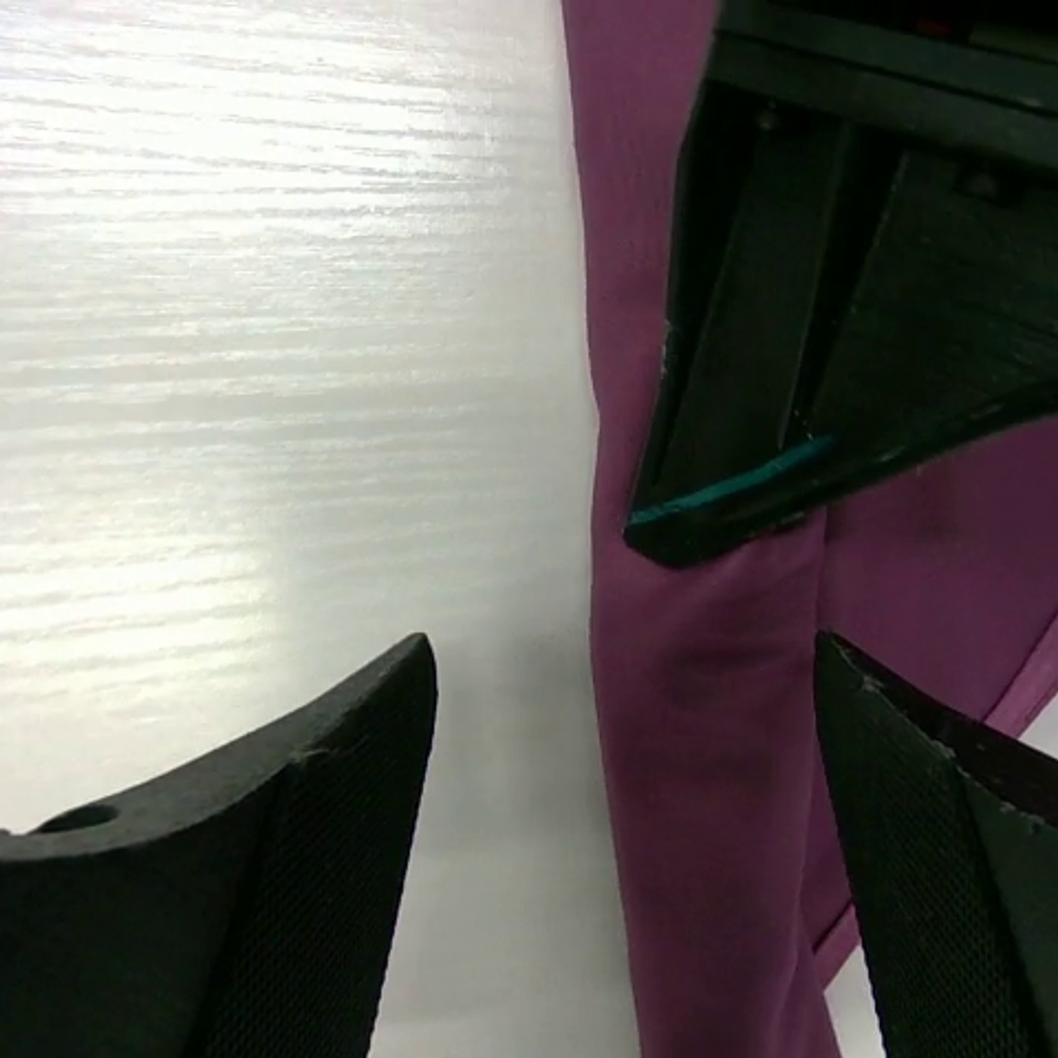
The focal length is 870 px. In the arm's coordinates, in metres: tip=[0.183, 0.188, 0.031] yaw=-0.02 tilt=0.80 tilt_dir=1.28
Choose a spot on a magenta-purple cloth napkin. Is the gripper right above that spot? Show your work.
Magenta-purple cloth napkin: pixel (979, 571)
Going straight down, the gripper lands at: (605, 637)
Error right in the picture ≈ 0.090 m
Error up in the picture ≈ 0.006 m
Picture right, in the arm's axes = (cos(yaw), sin(yaw)) = (cos(-0.02), sin(-0.02)) = (1.000, -0.020)
Picture up, in the arm's axes = (-sin(yaw), cos(yaw)) = (0.020, 1.000)
Move = error right × picture right + error up × picture up = 0.090 × (1.000, -0.020) + 0.006 × (0.020, 1.000) = (0.090, 0.004) m
Goal = tip + move = (0.183, 0.188) + (0.090, 0.004) = (0.273, 0.192) m
Length of the move = √(0.090² + 0.004²) = 0.090 m
Lined up (within 0.02 m)? 0.090 ≥ 0.02, so no
